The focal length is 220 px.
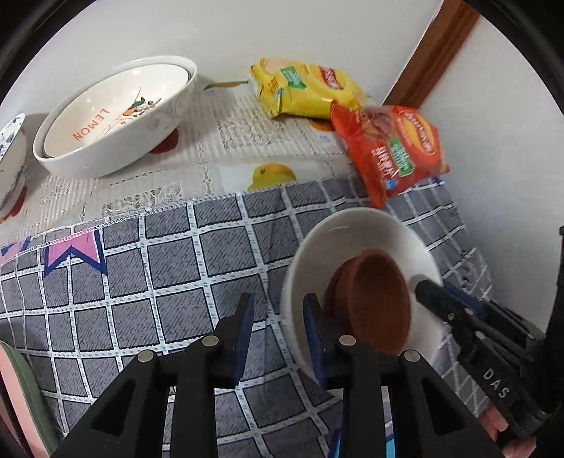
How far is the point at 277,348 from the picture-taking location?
0.465 ft

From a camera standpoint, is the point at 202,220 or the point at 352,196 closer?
the point at 202,220

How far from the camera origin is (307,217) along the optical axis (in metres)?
0.183

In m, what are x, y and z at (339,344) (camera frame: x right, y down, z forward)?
(0.023, 0.037, 0.073)

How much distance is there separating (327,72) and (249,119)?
0.464 feet

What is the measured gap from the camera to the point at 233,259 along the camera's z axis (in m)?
0.157

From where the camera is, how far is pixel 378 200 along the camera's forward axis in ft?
0.617

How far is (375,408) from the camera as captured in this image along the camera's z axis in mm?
44

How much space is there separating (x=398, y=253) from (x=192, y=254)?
15.2 centimetres

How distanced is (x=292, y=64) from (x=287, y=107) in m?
0.077

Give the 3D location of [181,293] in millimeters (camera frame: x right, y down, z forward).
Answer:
(-69, 34, 141)

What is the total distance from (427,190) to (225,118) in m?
0.292

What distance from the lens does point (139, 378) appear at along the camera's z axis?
4.8cm

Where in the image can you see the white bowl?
[352, 232]

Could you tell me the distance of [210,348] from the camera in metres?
0.068

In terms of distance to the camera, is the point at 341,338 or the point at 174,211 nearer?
the point at 341,338

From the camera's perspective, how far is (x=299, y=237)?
17.5 centimetres

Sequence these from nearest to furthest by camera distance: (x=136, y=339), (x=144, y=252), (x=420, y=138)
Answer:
(x=136, y=339) → (x=144, y=252) → (x=420, y=138)
